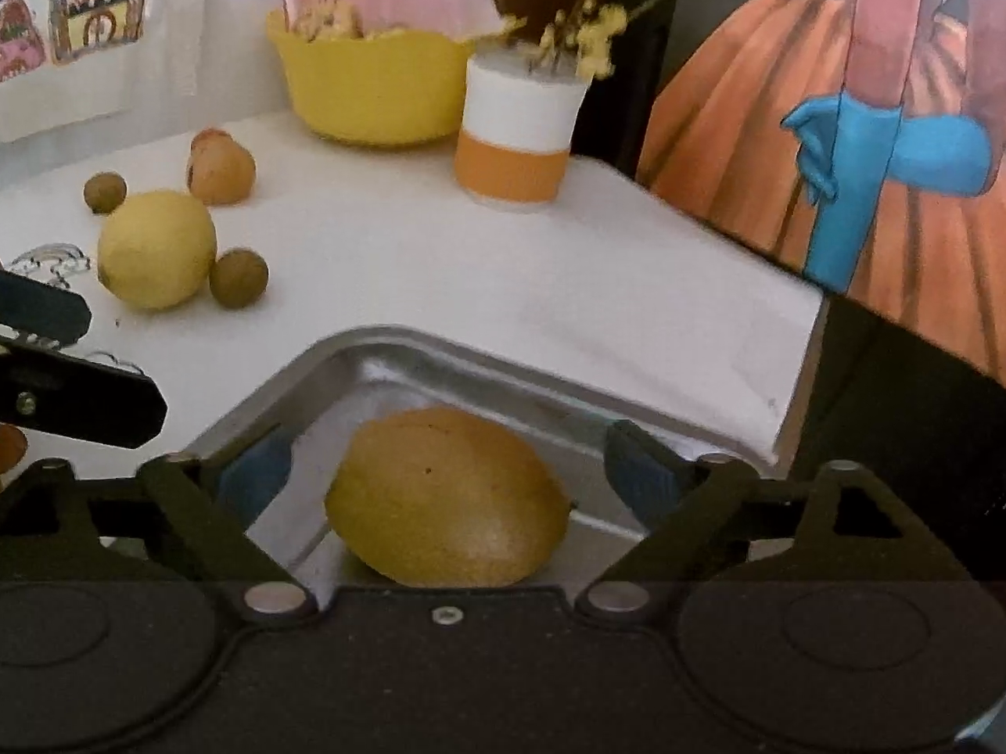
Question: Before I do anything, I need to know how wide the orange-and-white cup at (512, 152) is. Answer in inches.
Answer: 2.9 inches.

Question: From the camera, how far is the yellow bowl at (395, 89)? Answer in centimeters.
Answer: 39.6 centimeters.

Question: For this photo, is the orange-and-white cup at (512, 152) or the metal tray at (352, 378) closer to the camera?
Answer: The metal tray.

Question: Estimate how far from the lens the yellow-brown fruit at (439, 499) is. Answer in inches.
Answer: 5.5 inches.

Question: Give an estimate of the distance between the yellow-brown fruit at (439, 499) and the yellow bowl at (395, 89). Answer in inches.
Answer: 12.7 inches.

